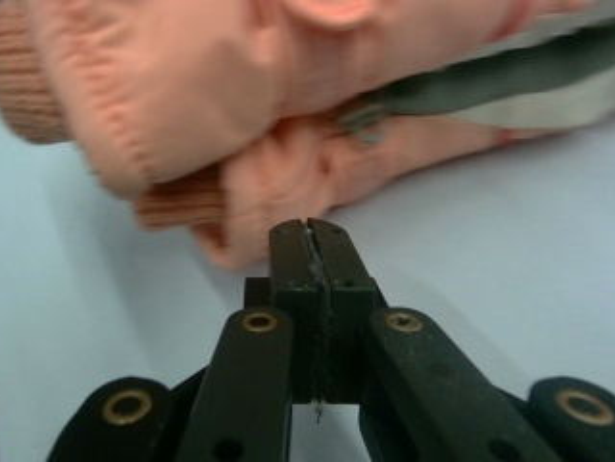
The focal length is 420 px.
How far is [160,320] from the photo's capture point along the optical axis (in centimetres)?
13.5

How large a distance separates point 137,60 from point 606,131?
166mm

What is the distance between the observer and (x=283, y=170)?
0.129 m

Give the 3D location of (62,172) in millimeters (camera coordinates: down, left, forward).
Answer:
(-27, 111, 178)

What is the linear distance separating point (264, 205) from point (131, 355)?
6.4 cm

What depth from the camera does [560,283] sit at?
13.6cm

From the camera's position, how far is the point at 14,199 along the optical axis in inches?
6.85

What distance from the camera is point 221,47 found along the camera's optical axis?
0.098 m

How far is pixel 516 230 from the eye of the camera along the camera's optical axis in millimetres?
147

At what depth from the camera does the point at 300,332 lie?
78 mm

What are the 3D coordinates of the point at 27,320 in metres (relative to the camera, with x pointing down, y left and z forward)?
(0.032, 0.101, 0.141)

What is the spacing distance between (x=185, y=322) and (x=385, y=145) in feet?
0.298

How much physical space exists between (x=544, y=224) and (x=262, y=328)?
119mm

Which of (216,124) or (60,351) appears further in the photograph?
(60,351)

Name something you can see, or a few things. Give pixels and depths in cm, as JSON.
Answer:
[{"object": "folded cuff", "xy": [183, 206], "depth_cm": 12.4}]

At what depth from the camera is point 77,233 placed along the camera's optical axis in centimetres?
15.8

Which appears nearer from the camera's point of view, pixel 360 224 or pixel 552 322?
pixel 552 322

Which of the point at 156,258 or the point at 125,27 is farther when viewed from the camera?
the point at 156,258
